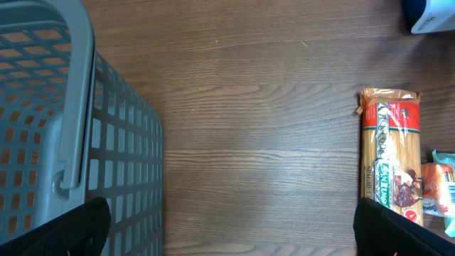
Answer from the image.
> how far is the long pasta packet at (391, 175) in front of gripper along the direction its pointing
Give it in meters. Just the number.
0.218
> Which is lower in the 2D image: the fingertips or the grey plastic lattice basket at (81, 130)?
The fingertips
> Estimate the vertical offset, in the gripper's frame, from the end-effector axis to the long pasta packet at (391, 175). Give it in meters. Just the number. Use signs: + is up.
-0.150
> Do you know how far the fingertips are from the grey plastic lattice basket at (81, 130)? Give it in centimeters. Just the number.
12.4
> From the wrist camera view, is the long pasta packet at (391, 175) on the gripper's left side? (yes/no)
No
